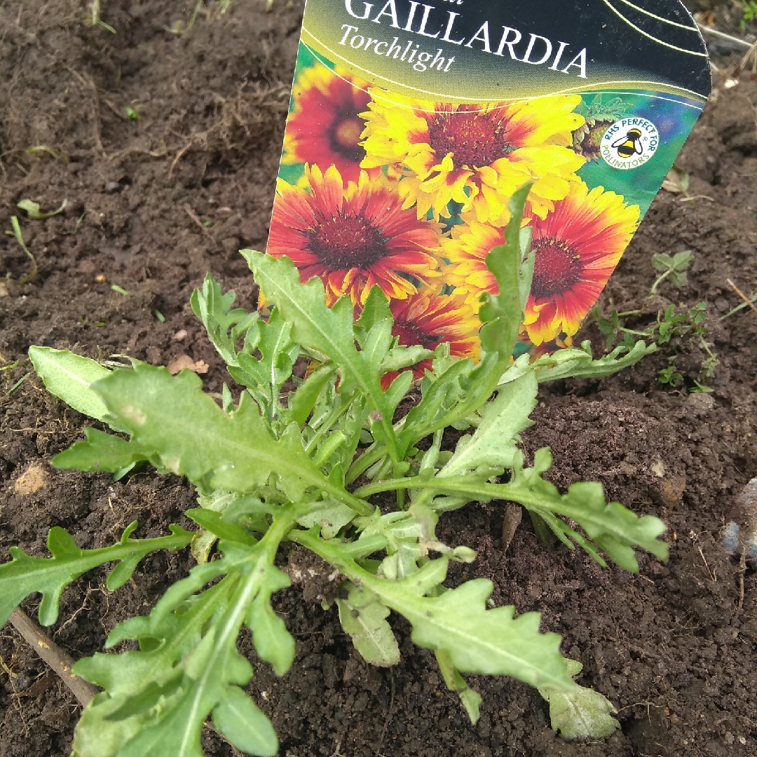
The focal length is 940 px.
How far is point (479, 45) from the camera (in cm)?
18.8
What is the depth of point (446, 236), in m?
0.215
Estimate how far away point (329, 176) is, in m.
0.207
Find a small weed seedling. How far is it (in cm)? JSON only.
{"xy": [667, 324], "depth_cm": 24.3}
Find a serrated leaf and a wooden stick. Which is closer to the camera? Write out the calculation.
Serrated leaf: pixel (208, 434), depth ≈ 16.6 cm
Wooden stick: pixel (53, 656), depth ≈ 19.6 cm
Depths: 16.6 < 19.6
Closer: serrated leaf
